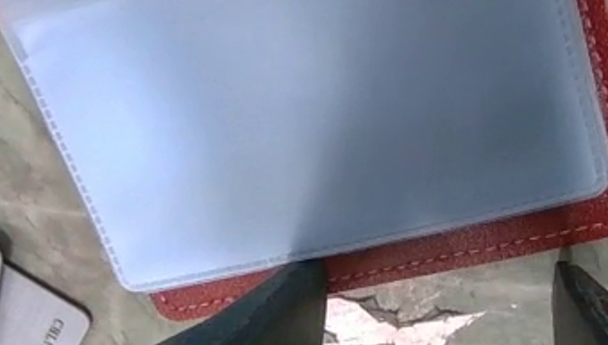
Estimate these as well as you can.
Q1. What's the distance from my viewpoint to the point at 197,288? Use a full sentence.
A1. The camera sees the point at 197,288 at a depth of 0.171 meters.

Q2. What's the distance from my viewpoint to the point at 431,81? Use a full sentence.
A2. The camera sees the point at 431,81 at a depth of 0.123 meters.

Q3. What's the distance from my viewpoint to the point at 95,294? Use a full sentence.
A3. The camera sees the point at 95,294 at a depth of 0.182 meters.

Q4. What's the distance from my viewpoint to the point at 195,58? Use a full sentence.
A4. The camera sees the point at 195,58 at a depth of 0.134 meters.

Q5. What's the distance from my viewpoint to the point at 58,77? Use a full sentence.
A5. The camera sees the point at 58,77 at a depth of 0.144 meters.

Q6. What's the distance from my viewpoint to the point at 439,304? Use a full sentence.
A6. The camera sees the point at 439,304 at a depth of 0.156 meters.

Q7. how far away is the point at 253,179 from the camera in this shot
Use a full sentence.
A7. The distance between the lens and the point at 253,179 is 0.139 meters.

